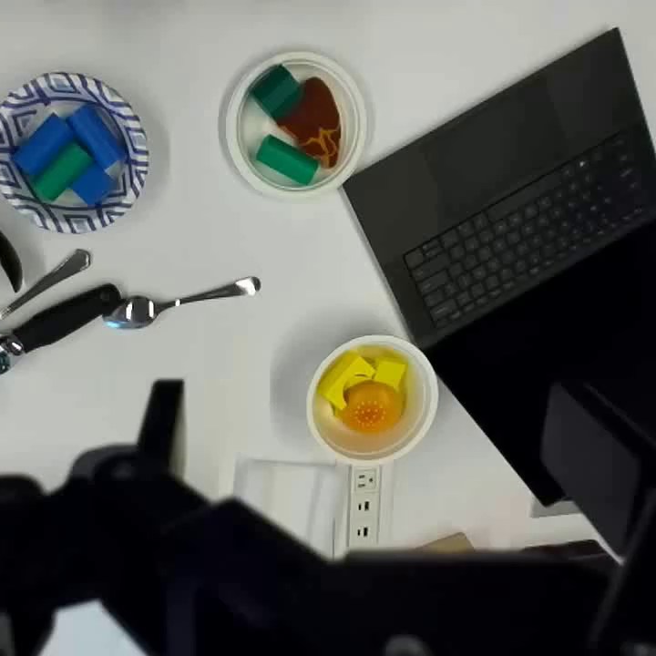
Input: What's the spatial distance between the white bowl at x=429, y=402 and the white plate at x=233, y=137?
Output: Straight line: 37.7 centimeters.
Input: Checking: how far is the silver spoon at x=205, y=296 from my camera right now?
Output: 74.4 centimeters.
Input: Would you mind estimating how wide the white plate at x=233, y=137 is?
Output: Somewhere near 15.5 centimeters.
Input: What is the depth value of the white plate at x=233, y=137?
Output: Close to 68.9 centimeters.
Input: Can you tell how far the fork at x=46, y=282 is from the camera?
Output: The fork at x=46, y=282 sits about 70.8 centimeters away.
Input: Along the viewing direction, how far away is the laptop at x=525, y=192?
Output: Roughly 76.9 centimeters.
